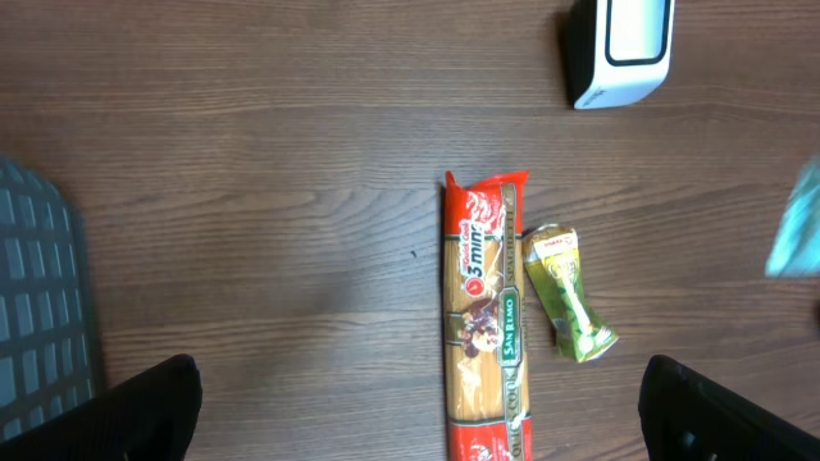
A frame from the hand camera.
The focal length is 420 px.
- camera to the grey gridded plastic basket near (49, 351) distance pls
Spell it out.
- Two hundred eighty-three millimetres
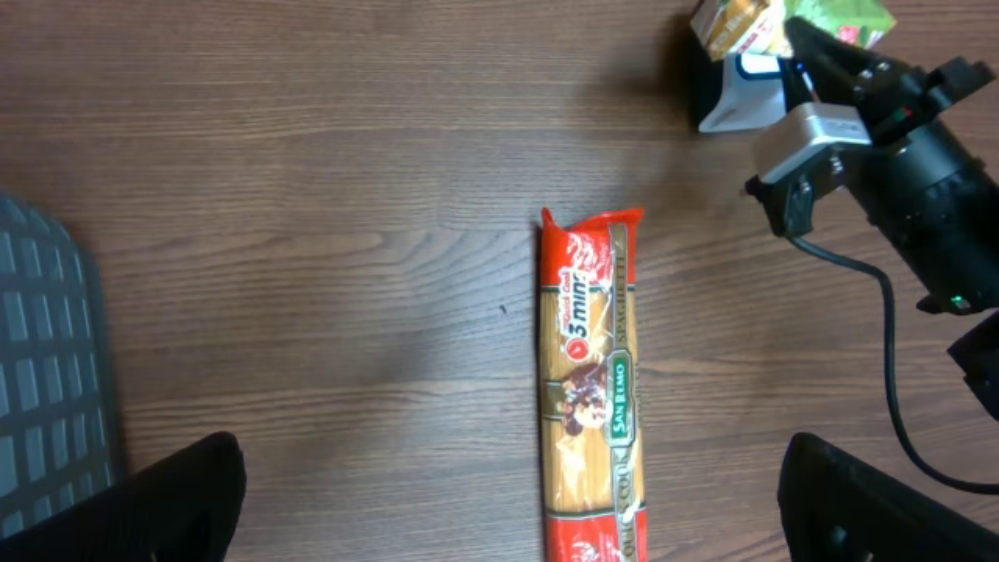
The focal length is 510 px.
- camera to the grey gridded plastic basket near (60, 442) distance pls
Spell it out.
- Two hundred eighty-two millimetres
